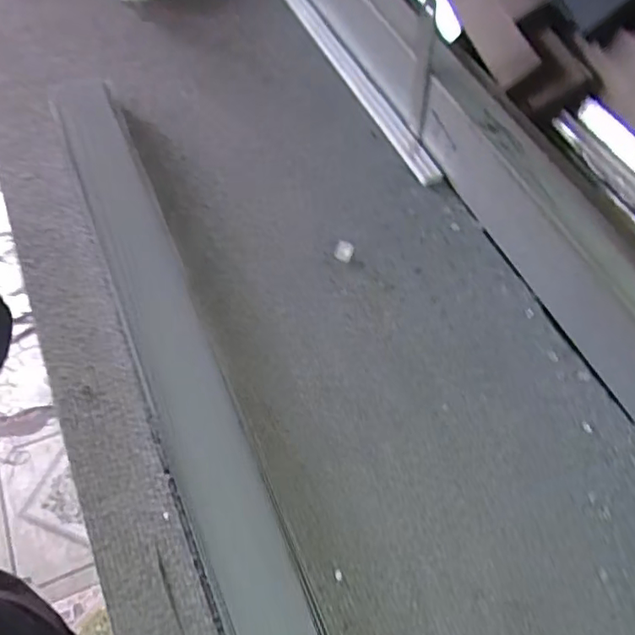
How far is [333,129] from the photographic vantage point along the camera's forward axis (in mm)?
644

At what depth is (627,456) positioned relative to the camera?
454 millimetres

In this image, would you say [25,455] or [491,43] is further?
[25,455]

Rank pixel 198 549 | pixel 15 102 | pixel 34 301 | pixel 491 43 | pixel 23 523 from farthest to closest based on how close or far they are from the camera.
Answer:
pixel 23 523
pixel 15 102
pixel 491 43
pixel 34 301
pixel 198 549

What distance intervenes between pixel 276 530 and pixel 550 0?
0.520 meters

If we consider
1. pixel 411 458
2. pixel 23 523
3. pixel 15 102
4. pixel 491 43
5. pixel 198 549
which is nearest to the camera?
pixel 198 549

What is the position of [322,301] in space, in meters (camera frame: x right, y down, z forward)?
(0.005, -0.015, 0.517)

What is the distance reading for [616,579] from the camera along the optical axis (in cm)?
40.2

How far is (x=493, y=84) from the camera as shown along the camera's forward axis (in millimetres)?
576

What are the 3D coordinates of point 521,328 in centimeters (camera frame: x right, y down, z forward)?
(18.0, 1.0, 51.4)

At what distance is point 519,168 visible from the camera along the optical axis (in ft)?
1.693

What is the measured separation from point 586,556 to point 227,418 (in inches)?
10.87

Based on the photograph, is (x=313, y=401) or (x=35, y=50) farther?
(x=35, y=50)

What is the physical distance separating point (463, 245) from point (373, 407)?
0.631 ft

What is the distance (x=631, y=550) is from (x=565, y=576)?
55 millimetres

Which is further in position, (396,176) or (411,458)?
(396,176)

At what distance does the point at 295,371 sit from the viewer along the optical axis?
18.67 inches

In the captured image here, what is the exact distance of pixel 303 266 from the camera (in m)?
0.534

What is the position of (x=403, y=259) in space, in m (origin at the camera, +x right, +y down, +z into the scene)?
(0.080, -0.054, 0.541)

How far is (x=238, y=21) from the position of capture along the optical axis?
71.8 cm

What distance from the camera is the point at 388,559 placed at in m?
0.398

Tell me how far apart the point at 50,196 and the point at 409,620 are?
1.593ft

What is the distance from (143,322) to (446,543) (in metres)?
0.295
